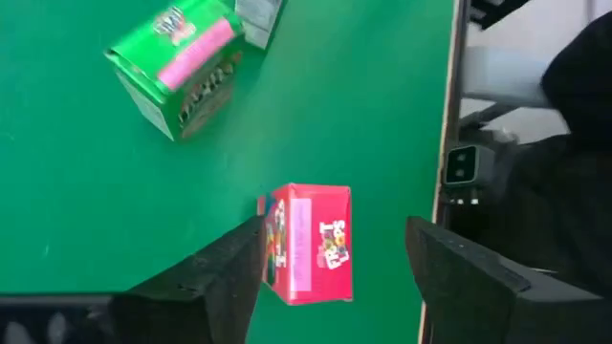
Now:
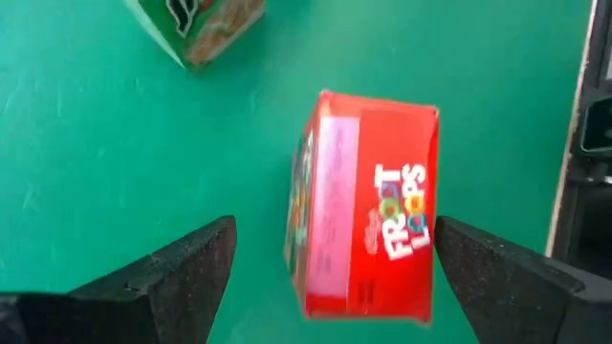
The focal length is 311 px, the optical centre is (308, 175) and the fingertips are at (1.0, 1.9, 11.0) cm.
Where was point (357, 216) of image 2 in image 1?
[312, 249]
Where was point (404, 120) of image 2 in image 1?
[333, 198]
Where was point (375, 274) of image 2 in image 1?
[323, 278]
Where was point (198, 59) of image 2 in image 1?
[185, 134]
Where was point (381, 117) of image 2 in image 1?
[321, 197]
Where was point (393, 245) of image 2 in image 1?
[331, 262]
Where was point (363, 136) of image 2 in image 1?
[313, 208]
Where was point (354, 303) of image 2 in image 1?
[314, 293]
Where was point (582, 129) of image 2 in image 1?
[445, 169]
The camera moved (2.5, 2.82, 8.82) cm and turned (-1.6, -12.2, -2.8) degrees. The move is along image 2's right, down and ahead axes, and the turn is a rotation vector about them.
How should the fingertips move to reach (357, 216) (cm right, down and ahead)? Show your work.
Same point in image 1: (312, 249)
Lens distortion: small
Without the rotation = (312, 249) rotated by (1.6, 12.2, 2.8) degrees = (376, 243)
Disparity in y = 243 − 216 = 27 px
Pixels from centre = 243 − 175 = 68 px
Depth = (focal length × move down − pixels from centre × move ahead) ÷ disparity = (311 × 2.82 − 68 × 8.82) ÷ 27 = (877.02 − 599.76) ÷ 27 = 277.26 ÷ 27 = 10.3 cm
Right of the camera = (x − centre x) × depth ÷ focal length = (357 − 308) × 10.3 ÷ 311 = 1.6 cm
Down from the camera = (y − centre y) × depth ÷ focal length = (216 − 175) × 10.3 ÷ 311 = 1.4 cm
Offset = (right, down, depth) − fingertips = (1.6, 1.4, 10.3) − (1.0, 1.9, 11.0) = (0.6, -0.5, -0.7) cm
Between the fingers? yes
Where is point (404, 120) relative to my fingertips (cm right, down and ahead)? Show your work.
Same point in image 1: (333, 198)
Lens distortion: small
Without the rotation = (333, 198) rotated by (1.6, 12.2, 2.8) degrees = (401, 193)
Disparity in y = 193 − 120 = 73 px
Pixels from centre = 193 − 175 = 18 px
Depth = (focal length × move down − pixels from centre × move ahead) ÷ disparity = (311 × 2.82 − 18 × 8.82) ÷ 73 = (877.02 − 158.76) ÷ 73 = 718.26 ÷ 73 = 9.8 cm
Right of the camera = (x − centre x) × depth ÷ focal length = (404 − 308) × 9.8 ÷ 311 = 3.0 cm
Down from the camera = (y − centre y) × depth ÷ focal length = (120 − 175) × 9.8 ÷ 311 = -1.7 cm
Offset = (right, down, depth) − fingertips = (3.0, -1.7, 9.8) − (1.0, 1.9, 11.0) = (2.0, -3.6, -1.2) cm
Between the fingers? no
